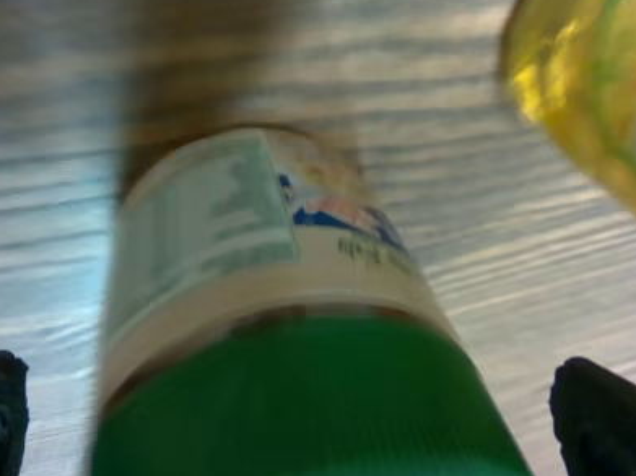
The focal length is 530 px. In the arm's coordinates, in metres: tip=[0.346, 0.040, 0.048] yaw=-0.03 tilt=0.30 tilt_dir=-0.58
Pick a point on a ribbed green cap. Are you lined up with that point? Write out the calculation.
Ribbed green cap: at (322, 400)
Spot straight below the gripper: (249, 214)
Gap right in the image ≈ -0.002 m
Gap up in the image ≈ 0.026 m, after correcting for the viewing angle (in raw pixels, the point is below the landing spot)
Image right, in the arm's axes = (cos(yaw), sin(yaw)) = (cos(-0.03), sin(-0.03)) = (1.000, -0.030)
Image up, in the arm's axes = (-sin(yaw), cos(yaw)) = (0.030, 1.000)
Move = gap right · image right + gap up · image up = -0.002 · (1.000, -0.030) + 0.026 · (0.030, 1.000) = (-0.001, 0.026) m
Target = tip + move = (0.346, 0.040) + (-0.001, 0.026) = (0.345, 0.066) m
Distance to move = √((-0.001)² + 0.026²) = 0.026 m
Lined up (within 0.02 m)? 0.026 ≥ 0.02, so no
